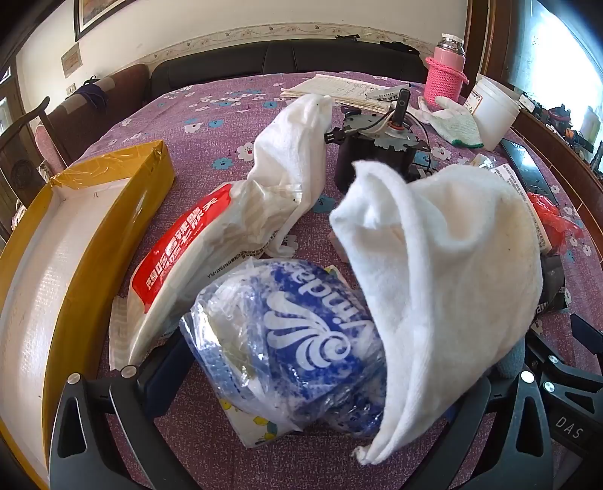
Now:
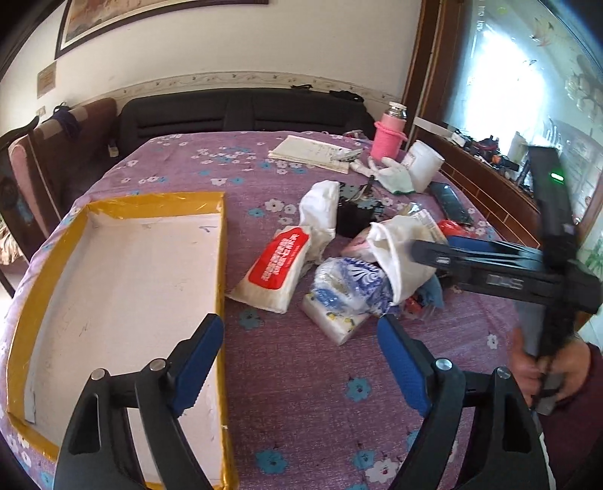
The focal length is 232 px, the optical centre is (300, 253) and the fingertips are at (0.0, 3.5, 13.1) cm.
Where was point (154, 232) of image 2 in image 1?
[97, 201]
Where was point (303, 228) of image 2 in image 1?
[235, 186]
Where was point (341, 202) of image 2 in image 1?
[336, 134]
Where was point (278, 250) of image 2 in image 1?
[181, 230]
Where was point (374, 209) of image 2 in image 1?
[413, 155]
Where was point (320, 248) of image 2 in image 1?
[269, 226]
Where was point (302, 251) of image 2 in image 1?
[203, 235]
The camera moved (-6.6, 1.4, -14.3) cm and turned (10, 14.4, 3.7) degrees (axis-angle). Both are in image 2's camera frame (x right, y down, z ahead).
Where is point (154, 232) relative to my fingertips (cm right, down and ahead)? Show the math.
In image 1: (97, 201)
Lens distortion: too large to triangulate
Depth by eye ≈ 26.5 cm
Right of the camera ≈ -19.5 cm
Down from the camera ≈ -2.8 cm
Offset = (right, down, depth) - fingertips = (-19.5, -2.8, 26.5) - (0.0, 3.5, 13.1) = (-19.5, -6.3, 13.4) cm
Between the fingers? no
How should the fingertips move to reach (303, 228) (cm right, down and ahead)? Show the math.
In image 1: (235, 186)
Lens distortion: small
Corrected for the turn = (235, 186) rotated by (-10, -14.4, -3.7) degrees = (166, 230)
Parallax in x = 166 - 303 = -137 px
Pixels from centre = 166 - 300 = -134 px
Depth = (focal length · move right - pixels from centre · move ahead) / parallax = (232 · (-6.6) - (-134) · (-14.3)) / (-137) = (-1531.2 - 1916.2) / (-137) = -3447.4 / (-137) = 25.2 cm
Right of the camera = (x - centre x) · depth / focal length = (303 - 300) · 25.2 / 232 = 0.3 cm
Down from the camera = (y - centre y) · depth / focal length = (228 - 253) · 25.2 / 232 = -2.7 cm
Offset = (right, down, depth) - fingertips = (0.3, -2.7, 25.2) - (0.0, 3.5, 13.1) = (0.3, -6.2, 12.1) cm
Between the fingers? no
